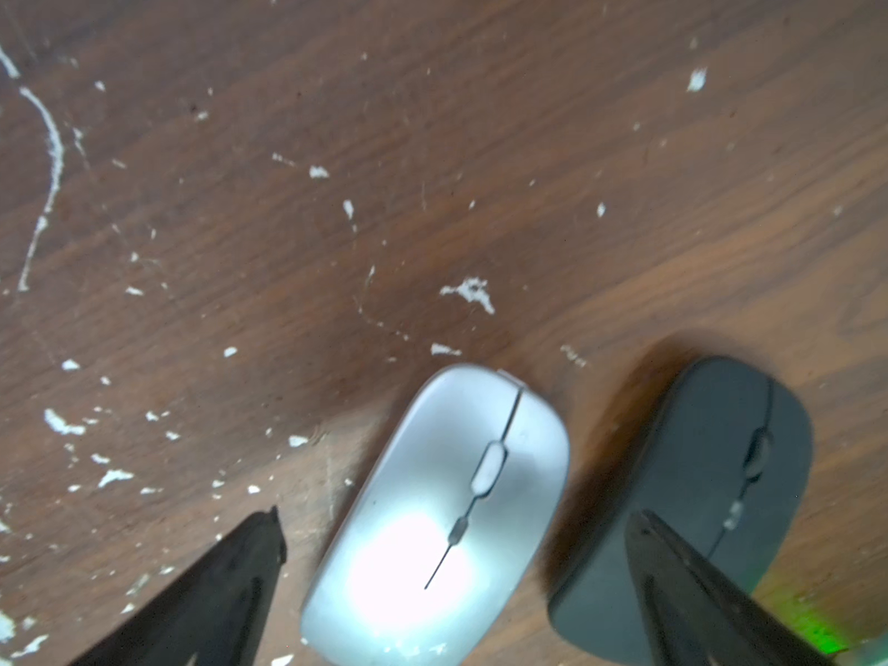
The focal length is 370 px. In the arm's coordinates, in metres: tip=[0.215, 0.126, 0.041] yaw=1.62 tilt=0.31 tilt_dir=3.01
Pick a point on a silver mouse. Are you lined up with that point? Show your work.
Silver mouse: at (432, 575)
Spot straight below the gripper: (441, 489)
Offset right in the picture ~ -0.002 m
Offset up in the picture ~ -0.027 m
Picture right, in the arm's axes = (cos(yaw), sin(yaw)) = (cos(1.62), sin(1.62)) = (-0.049, 0.999)
Picture up, in the arm's axes = (-sin(yaw), cos(yaw)) = (-0.999, -0.049)
Move = offset right * picture right + offset up * picture up = -0.002 * (-0.049, 0.999) + (-0.027) * (-0.999, -0.049) = (0.027, -0.001) m
New position = tip + move = (0.215, 0.126) + (0.027, -0.001) = (0.242, 0.125) m
Length of the move = sqrt(0.027**2 + (-0.001)**2) = 0.027 m
Lined up (within 0.02 m)? 0.027 >= 0.02, so no
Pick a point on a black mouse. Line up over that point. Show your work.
Black mouse: at (720, 450)
Spot straight below the gripper: (441, 489)
Offset right in the picture ~ 0.090 m
Offset up in the picture ~ 0.012 m
Picture right, in the arm's axes = (cos(yaw), sin(yaw)) = (cos(1.62), sin(1.62)) = (-0.049, 0.999)
Picture up, in the arm's axes = (-sin(yaw), cos(yaw)) = (-0.999, -0.049)
Move = offset right * picture right + offset up * picture up = 0.090 * (-0.049, 0.999) + 0.012 * (-0.999, -0.049) = (-0.016, 0.089) m
New position = tip + move = (0.215, 0.126) + (-0.016, 0.089) = (0.199, 0.215) m
Length of the move = sqrt((-0.016)**2 + 0.089**2) = 0.090 m
Lined up before the move (within 0.02 m)? 0.090 >= 0.02, so no
